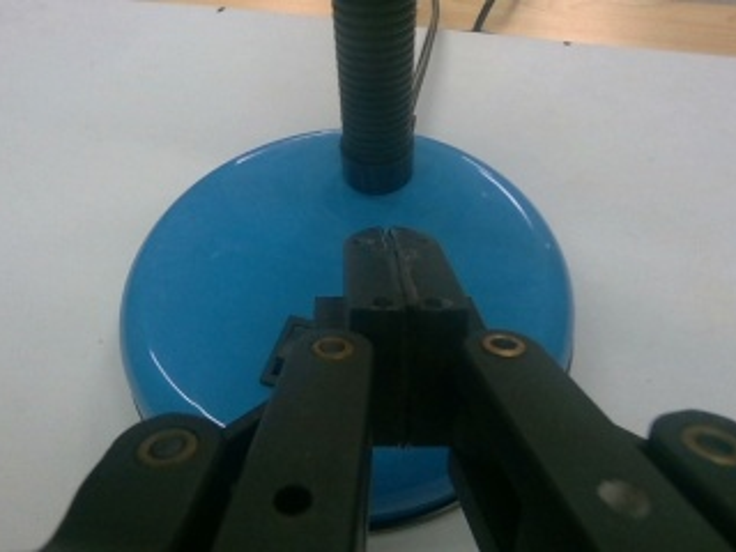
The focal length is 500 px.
Locate a black gooseneck with one point. Answer "missing" if you can't see it.
Answer: (376, 93)
